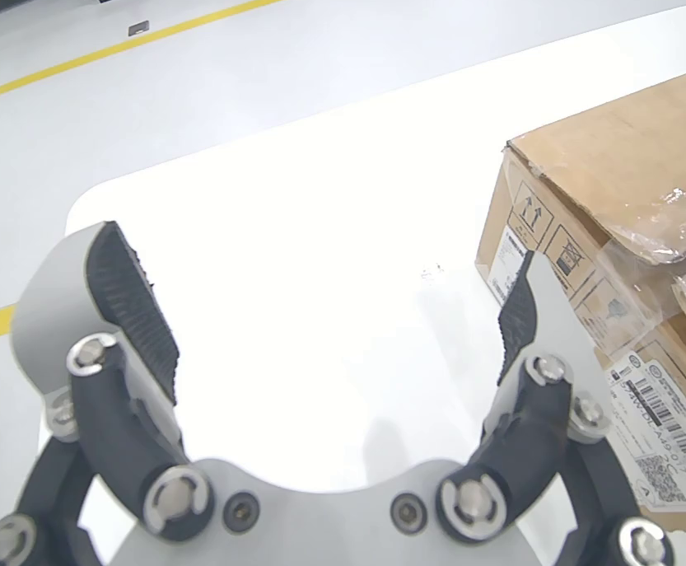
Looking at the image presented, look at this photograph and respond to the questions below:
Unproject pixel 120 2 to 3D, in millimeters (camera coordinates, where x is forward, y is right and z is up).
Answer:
(2049, -1322, 1651)

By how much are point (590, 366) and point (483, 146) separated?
43.5 centimetres

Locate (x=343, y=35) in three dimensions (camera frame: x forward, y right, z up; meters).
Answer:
(1.619, 0.003, 1.090)

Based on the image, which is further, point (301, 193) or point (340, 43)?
point (340, 43)

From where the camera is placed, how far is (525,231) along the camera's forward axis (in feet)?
0.92

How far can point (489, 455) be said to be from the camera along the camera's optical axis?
0.08 meters

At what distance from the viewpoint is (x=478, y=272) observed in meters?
0.40

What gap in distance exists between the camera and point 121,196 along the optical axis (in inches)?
19.86

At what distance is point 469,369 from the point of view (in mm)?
357

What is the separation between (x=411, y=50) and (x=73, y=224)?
1489mm

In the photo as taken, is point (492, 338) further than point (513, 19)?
No

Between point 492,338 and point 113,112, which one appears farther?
point 113,112

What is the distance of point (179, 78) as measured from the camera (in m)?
1.62

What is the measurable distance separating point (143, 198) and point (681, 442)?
562 mm

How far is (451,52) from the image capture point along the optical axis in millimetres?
1486

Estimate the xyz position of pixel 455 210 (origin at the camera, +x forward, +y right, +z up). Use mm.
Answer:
(433, 124, 80)

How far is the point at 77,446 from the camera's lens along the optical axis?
0.266 ft

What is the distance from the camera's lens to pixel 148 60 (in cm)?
171.5

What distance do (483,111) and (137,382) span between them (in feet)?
1.72

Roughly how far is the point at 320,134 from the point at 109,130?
4.706 feet

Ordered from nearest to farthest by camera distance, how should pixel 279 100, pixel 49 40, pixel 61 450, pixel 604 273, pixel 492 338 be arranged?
pixel 61 450 → pixel 604 273 → pixel 492 338 → pixel 279 100 → pixel 49 40

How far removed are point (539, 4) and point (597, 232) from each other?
192.6cm

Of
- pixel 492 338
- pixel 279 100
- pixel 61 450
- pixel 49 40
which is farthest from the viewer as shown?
pixel 49 40
